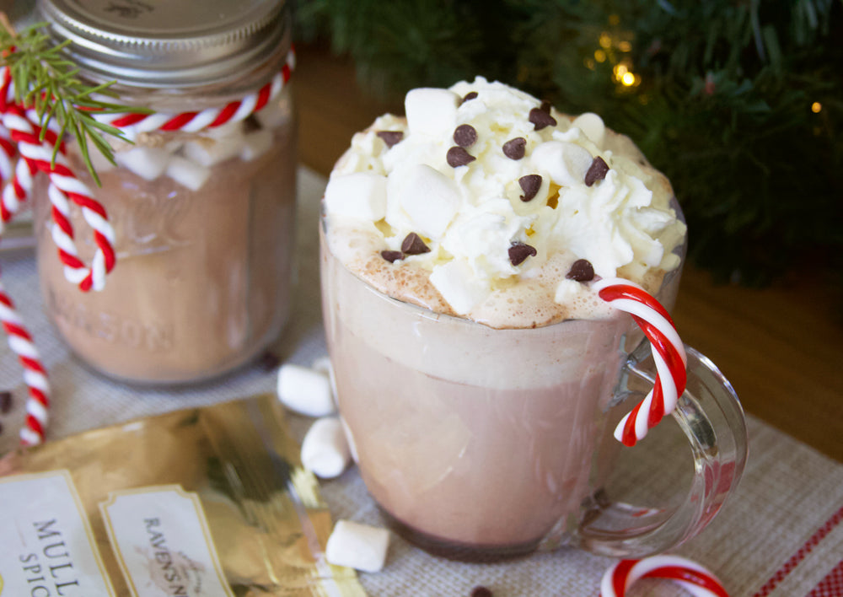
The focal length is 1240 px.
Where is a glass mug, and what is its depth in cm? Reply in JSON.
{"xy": [512, 427], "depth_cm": 29.8}
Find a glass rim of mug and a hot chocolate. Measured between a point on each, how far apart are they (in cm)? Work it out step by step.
Glass rim of mug: at (470, 321), depth ≈ 28.0 cm
Hot chocolate: at (486, 308), depth ≈ 28.0 cm
Difference across the image ≈ 0.5 cm
Depth difference = 28.0 - 28.0 = 0.0 cm
Straight-line distance = √(difference across the image² + depth difference²) = √(0.5² + 0.0²) = 0.5 cm
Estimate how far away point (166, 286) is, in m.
0.356
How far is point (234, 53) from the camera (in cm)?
33.5
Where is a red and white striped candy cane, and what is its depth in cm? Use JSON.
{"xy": [660, 355], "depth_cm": 27.9}
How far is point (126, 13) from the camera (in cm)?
33.7
